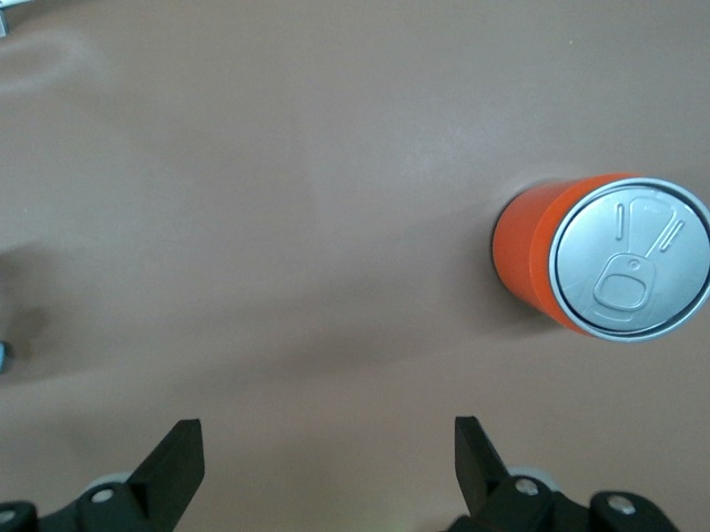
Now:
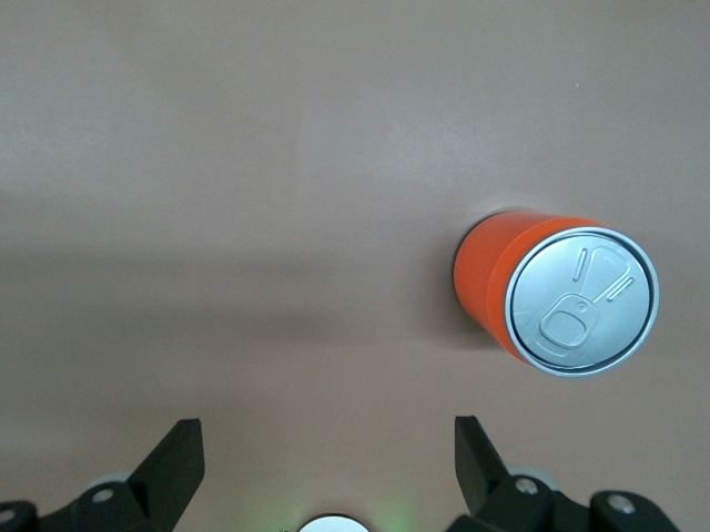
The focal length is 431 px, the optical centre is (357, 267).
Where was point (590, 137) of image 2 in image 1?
[600, 90]
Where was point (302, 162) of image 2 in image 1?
[318, 193]
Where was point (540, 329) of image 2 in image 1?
[596, 298]
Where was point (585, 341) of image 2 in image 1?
[648, 300]
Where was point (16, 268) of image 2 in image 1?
[88, 357]
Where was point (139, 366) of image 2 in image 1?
[215, 424]
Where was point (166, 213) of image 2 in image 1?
[206, 274]
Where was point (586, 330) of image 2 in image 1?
[646, 288]
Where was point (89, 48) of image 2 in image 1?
[106, 144]
